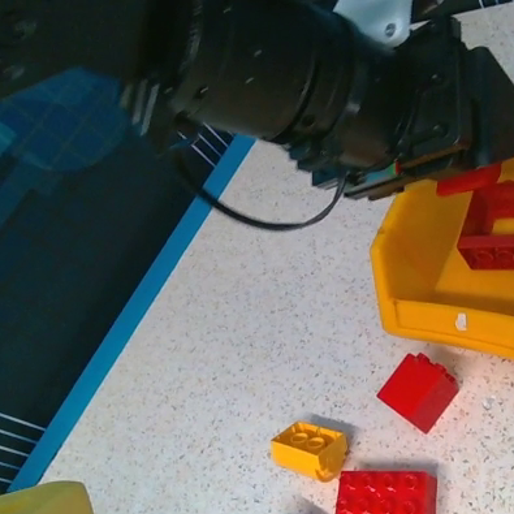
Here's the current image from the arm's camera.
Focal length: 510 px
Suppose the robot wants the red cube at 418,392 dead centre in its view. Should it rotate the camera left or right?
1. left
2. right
2. right
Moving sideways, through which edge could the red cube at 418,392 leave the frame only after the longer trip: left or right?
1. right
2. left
2. left
